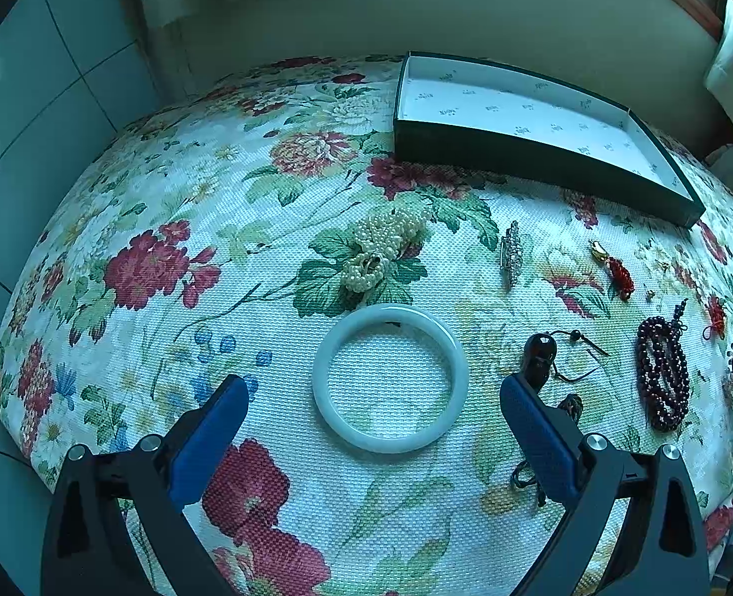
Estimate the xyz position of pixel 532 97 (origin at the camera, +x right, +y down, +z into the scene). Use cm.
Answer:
(21.2, -25.7, 29.2)

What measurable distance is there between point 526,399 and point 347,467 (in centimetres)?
7.9

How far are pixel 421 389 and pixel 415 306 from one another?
0.133ft

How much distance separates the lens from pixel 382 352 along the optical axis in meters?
0.145

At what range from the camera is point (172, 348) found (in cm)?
14.8

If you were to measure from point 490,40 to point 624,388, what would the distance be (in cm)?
59.8

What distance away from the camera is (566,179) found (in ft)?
0.637

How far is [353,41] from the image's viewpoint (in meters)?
0.416

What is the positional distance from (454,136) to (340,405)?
184 mm

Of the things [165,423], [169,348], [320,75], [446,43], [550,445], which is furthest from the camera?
[446,43]

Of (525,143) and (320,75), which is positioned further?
(320,75)

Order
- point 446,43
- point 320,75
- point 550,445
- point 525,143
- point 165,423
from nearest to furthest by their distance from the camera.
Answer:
point 550,445
point 165,423
point 525,143
point 320,75
point 446,43

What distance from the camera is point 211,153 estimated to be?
0.795ft

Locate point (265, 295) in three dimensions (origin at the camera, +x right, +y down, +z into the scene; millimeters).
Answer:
(-55, -1, 163)

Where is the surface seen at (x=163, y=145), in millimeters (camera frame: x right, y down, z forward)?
(-238, -175, 268)

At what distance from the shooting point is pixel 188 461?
0.067 metres

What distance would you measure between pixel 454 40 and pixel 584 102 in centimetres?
27.6

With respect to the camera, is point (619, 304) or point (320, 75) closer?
point (619, 304)

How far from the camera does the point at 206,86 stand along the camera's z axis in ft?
1.351

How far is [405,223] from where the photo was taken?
16.1 centimetres

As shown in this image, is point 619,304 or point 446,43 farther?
point 446,43

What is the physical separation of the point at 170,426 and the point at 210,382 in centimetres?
3.5

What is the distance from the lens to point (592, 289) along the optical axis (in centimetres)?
15.6
